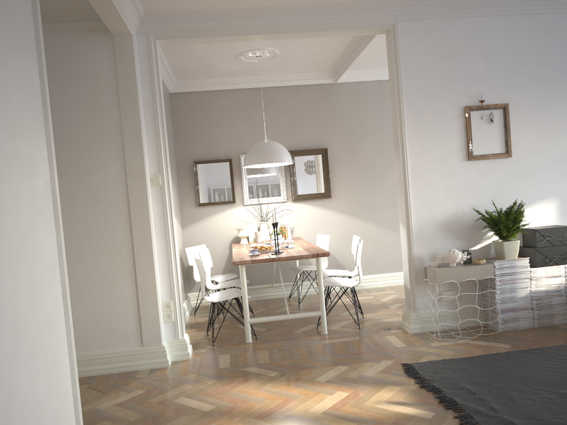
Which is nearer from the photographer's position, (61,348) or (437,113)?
(61,348)

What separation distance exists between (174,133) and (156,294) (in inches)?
109

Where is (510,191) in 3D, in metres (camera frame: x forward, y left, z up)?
(4.31, -1.99, 0.25)

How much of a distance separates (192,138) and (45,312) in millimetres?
4656

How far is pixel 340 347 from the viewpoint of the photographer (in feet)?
13.1

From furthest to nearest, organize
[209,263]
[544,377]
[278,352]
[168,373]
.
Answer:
[209,263] > [278,352] > [168,373] > [544,377]

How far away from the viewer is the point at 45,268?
1.68 meters

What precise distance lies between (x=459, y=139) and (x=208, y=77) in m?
3.11

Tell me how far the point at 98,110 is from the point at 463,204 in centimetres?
311

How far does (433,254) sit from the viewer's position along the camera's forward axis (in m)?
4.25

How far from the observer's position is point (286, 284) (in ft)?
20.1

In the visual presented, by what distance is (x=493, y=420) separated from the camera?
101 inches

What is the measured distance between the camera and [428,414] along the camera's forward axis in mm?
2700

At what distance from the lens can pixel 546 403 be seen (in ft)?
8.86

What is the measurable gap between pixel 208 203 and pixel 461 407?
4095 millimetres

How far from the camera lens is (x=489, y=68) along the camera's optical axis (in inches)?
167

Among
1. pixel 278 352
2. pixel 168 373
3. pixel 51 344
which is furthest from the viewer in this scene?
pixel 278 352

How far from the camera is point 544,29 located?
4292 millimetres

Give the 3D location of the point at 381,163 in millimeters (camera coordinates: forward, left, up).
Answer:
(6359, -1273, 735)

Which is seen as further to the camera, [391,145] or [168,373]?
[391,145]

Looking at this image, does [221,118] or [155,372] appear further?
[221,118]

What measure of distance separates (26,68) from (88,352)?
2758mm

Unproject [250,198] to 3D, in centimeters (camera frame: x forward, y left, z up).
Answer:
(619, 42, 28)
